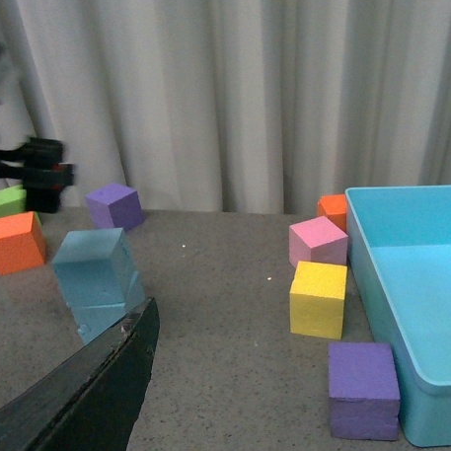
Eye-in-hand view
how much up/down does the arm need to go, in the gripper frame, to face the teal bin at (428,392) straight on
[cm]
19.0 down

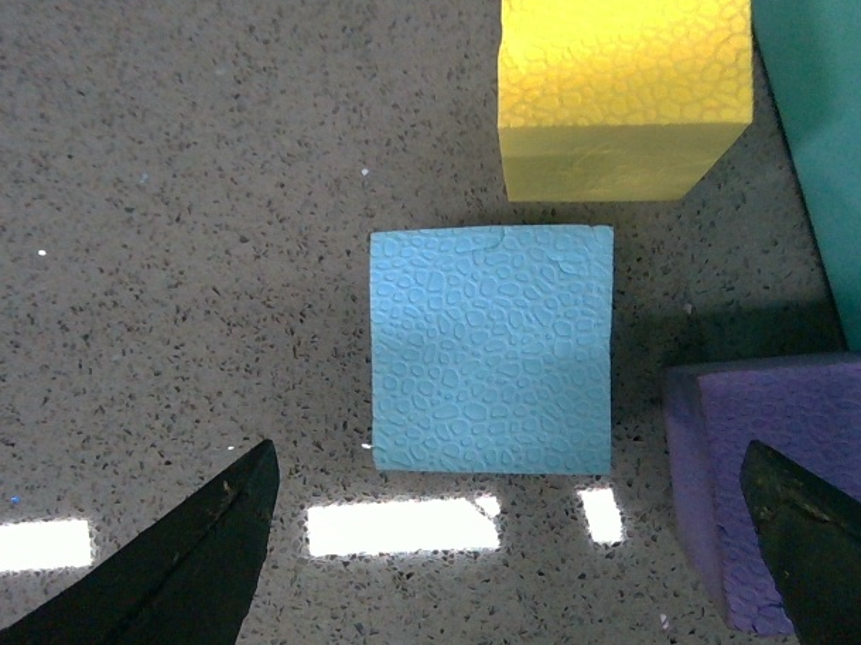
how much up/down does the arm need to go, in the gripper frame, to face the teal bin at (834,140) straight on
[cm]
3.7 up

